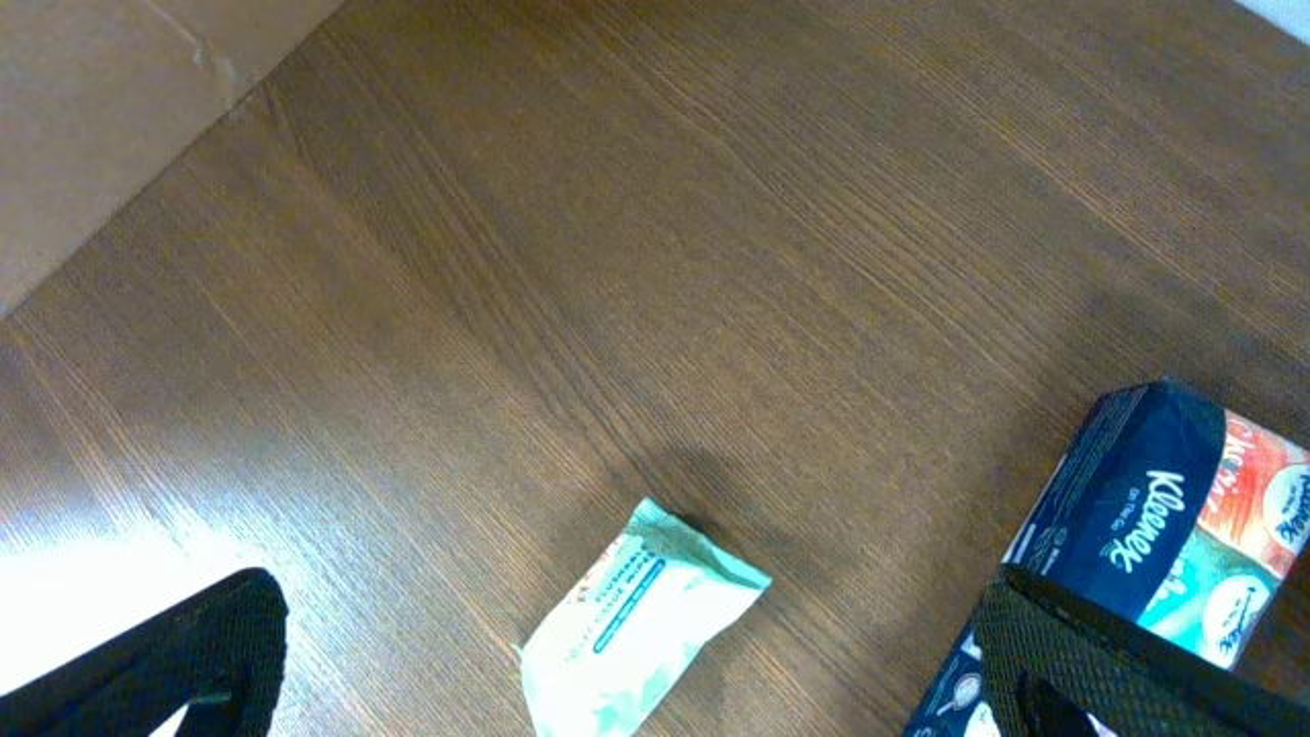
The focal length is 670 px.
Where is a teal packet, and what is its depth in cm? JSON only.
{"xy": [666, 590], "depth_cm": 28.7}
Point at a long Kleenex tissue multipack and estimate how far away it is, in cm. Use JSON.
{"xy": [1167, 529], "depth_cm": 25.8}
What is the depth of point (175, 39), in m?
0.374
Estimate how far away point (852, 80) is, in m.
0.378
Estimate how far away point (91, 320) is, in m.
0.405
